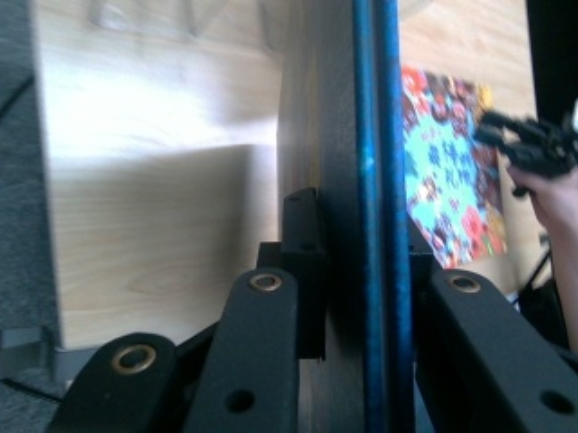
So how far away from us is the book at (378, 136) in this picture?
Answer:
approximately 2.8 inches
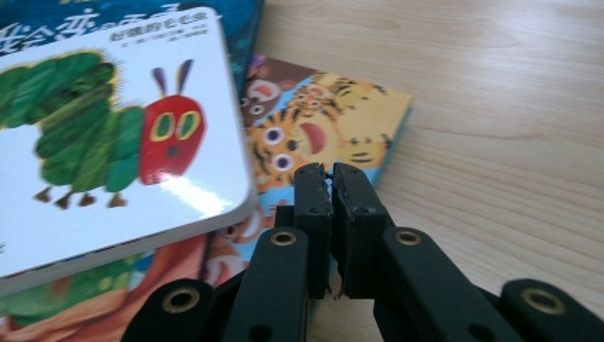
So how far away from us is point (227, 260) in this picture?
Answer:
approximately 4.5 inches
